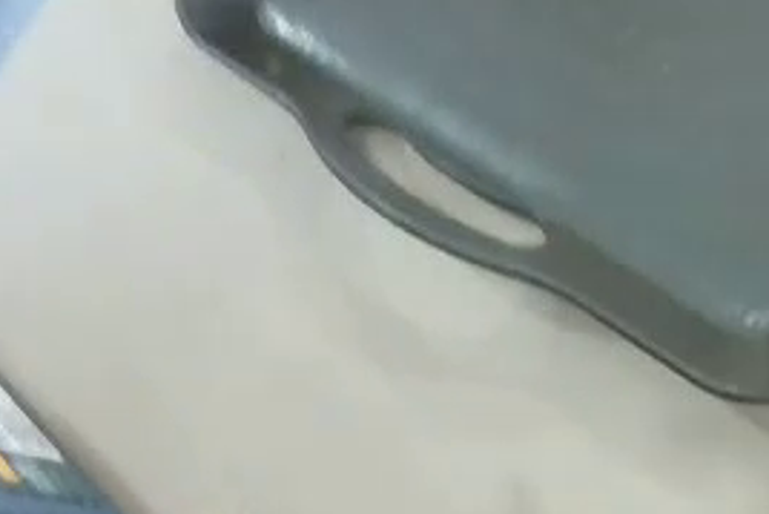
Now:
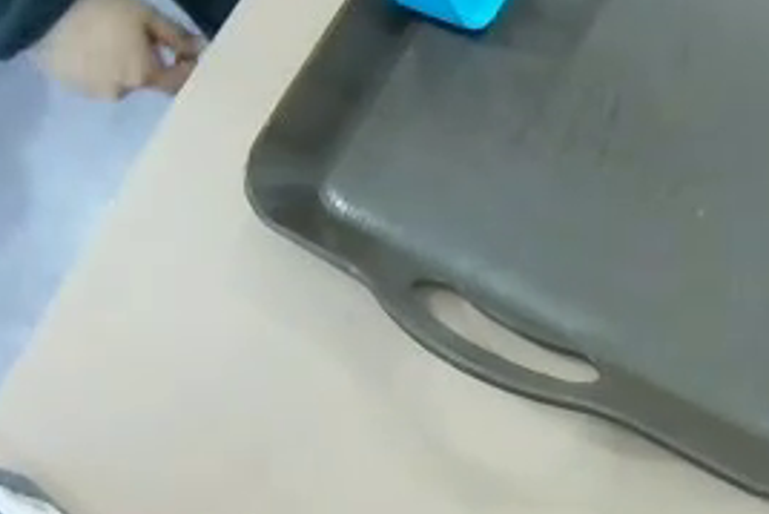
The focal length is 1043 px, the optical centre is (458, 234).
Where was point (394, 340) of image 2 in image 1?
[323, 181]
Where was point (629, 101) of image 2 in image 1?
out of view
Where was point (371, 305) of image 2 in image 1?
[300, 142]
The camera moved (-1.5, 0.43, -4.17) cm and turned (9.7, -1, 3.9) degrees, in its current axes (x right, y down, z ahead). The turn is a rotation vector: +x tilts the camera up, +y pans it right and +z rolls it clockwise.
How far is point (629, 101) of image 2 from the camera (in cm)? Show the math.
Match in image 1: out of view, so can't triangulate
Estimated depth ≈ 42.0 cm
